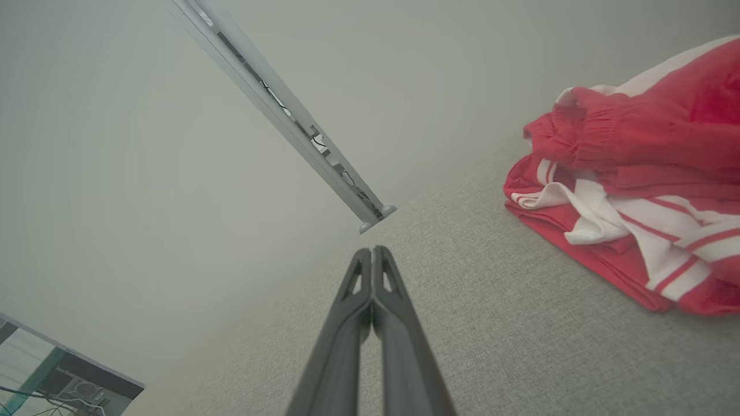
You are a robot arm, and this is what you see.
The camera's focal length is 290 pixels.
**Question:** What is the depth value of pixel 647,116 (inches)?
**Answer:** About 6.8 in

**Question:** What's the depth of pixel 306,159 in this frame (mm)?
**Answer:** About 689 mm

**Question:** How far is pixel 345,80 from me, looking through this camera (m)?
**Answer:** About 0.630 m

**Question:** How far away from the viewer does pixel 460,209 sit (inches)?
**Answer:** About 12.3 in

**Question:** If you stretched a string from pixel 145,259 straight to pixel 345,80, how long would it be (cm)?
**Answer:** About 71.4 cm

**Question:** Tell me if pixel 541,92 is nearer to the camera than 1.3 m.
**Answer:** Yes

